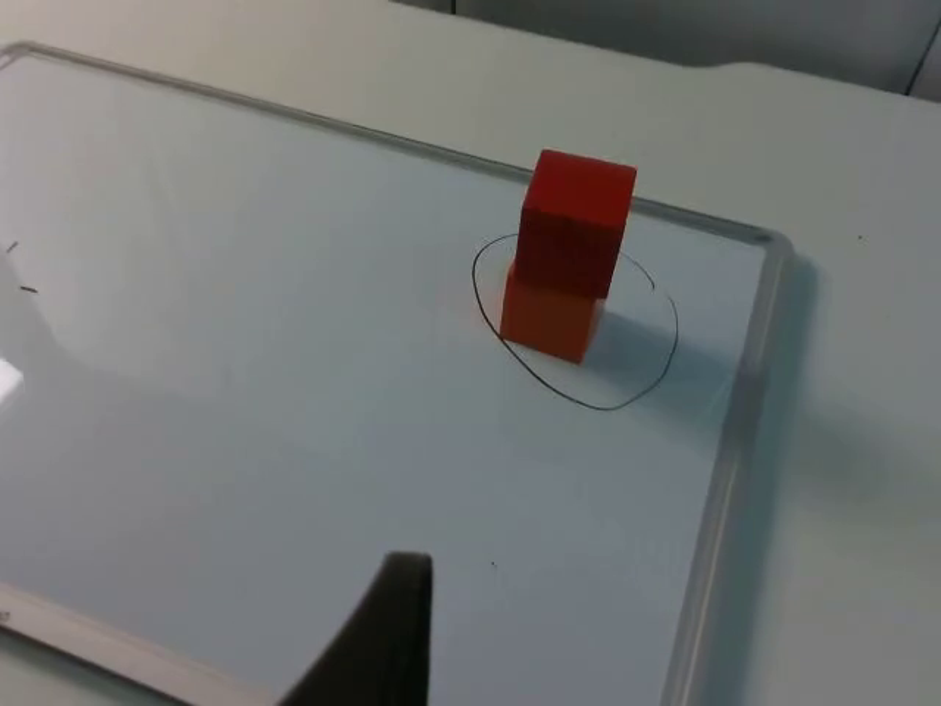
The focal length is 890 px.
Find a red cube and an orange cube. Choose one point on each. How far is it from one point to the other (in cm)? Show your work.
Red cube: pixel (577, 205), depth ≈ 43.0 cm
Orange cube: pixel (553, 322), depth ≈ 48.3 cm
Difference across the image ≈ 5.4 cm
Depth difference = 48.3 - 43.0 = 5.3 cm
Total distance = sqrt(difference across the image^2 + depth difference^2) = sqrt(5.4^2 + 5.3^2) = 7.6 cm
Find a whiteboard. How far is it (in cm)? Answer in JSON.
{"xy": [269, 397], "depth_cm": 47.7}
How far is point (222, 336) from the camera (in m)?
0.504
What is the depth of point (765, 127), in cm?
67.8
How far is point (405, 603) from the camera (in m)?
0.098
